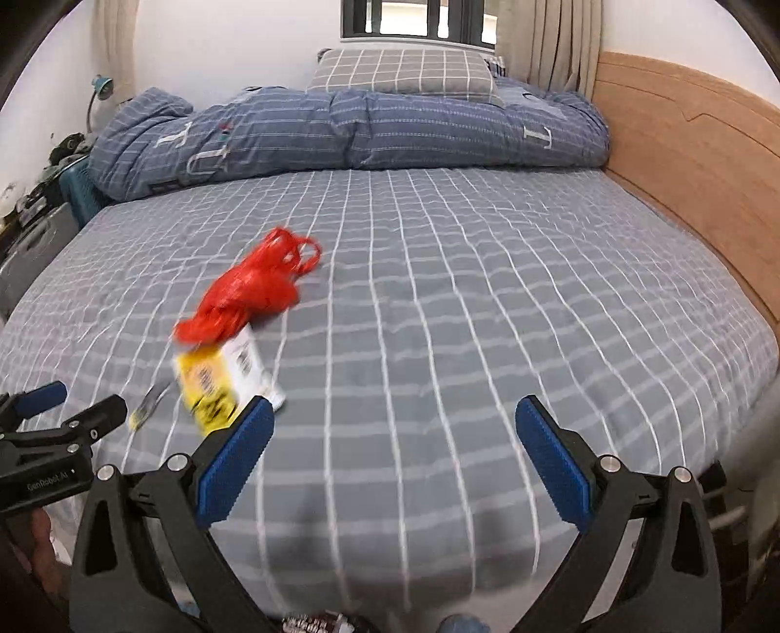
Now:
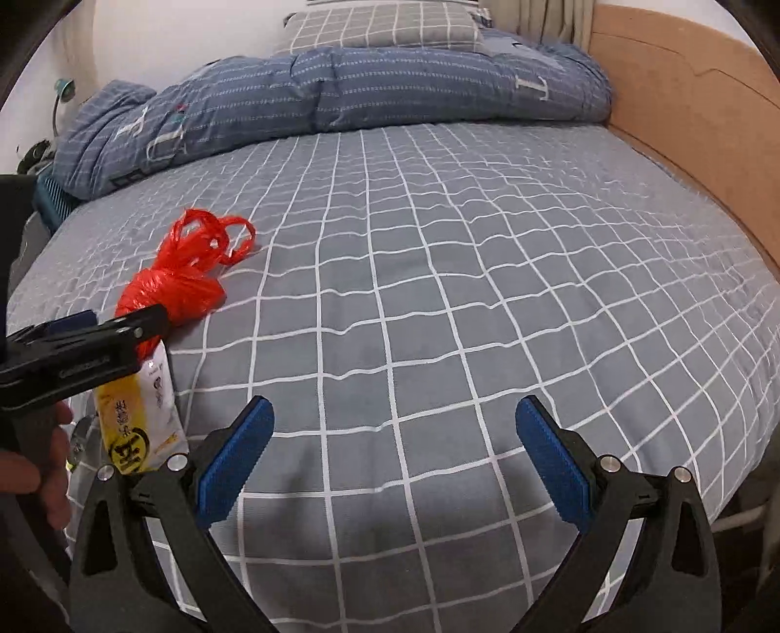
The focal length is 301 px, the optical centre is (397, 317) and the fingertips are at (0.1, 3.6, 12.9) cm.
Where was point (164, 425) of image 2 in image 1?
[252, 388]
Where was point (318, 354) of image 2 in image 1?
[380, 343]
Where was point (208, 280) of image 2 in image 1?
[287, 283]
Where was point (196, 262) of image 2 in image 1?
[275, 268]
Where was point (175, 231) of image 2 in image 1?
[268, 241]
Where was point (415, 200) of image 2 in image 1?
[440, 238]
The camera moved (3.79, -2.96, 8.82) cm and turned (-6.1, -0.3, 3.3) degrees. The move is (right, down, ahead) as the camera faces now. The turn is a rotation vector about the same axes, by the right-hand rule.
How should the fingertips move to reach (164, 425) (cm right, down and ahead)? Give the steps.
In image 1: (252, 388)
Lens distortion: too large to triangulate
Depth by eye ≈ 14.7 cm
Right of the camera ≈ -15.7 cm
Down from the camera ≈ 7.3 cm
Offset = (right, down, depth) − fingertips = (-15.7, 7.3, 14.7) − (0.1, 3.6, 12.9) = (-15.8, 3.7, 1.8) cm
Would closing now pinch that exact spot? no
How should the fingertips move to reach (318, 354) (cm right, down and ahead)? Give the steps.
In image 1: (380, 343)
Lens distortion: small
Without the rotation = (380, 343) rotated by (6.1, 0.3, -3.3) degrees = (382, 312)
Shift in x = 382 − 318 = 64 px
Pixels from centre = 382 − 397 = -15 px
Depth = (focal length × move right − pixels from centre × move ahead) ÷ shift = (301 × 3.79 − (-15) × 8.82) ÷ 64 = (1140.79 − (-132.3)) ÷ 64 = 1273.09 ÷ 64 = 19.9 cm
Right of the camera ≈ -5.4 cm
Down from the camera ≈ 2.5 cm
Offset = (right, down, depth) − fingertips = (-5.4, 2.5, 19.9) − (0.1, 3.6, 12.9) = (-5.5, -1.1, 7.0) cm
Would closing now pinch that exact spot? no
